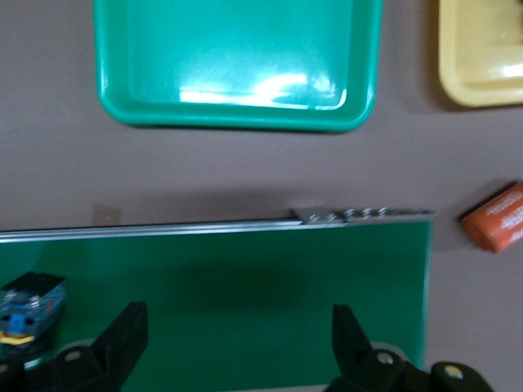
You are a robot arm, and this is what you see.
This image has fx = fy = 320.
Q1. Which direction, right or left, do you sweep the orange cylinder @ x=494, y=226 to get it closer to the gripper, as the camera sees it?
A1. Left.

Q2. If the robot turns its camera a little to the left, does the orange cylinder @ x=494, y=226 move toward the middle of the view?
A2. No.

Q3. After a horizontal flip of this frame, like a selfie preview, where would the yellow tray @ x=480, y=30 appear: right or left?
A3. Left.

